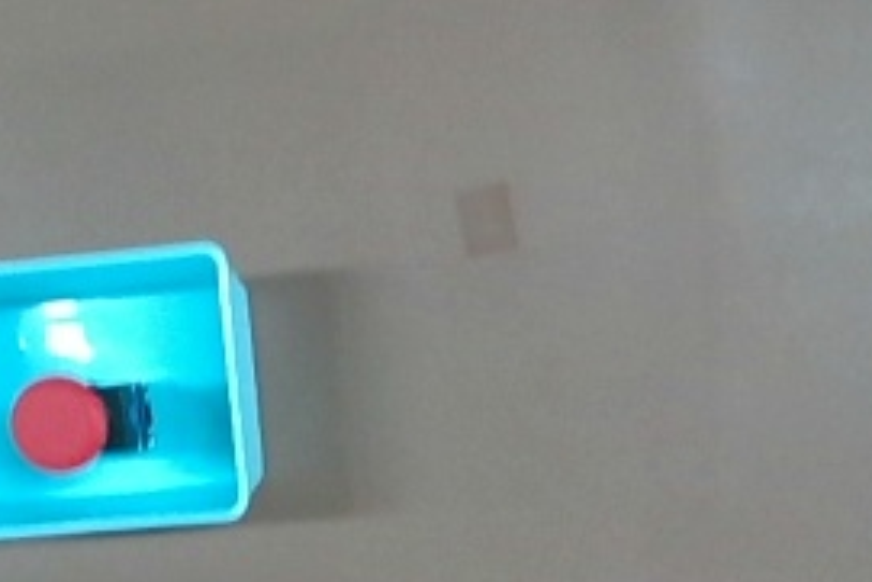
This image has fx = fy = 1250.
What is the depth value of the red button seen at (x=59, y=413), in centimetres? 48.4 cm
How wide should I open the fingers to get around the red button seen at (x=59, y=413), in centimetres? 3.8 cm
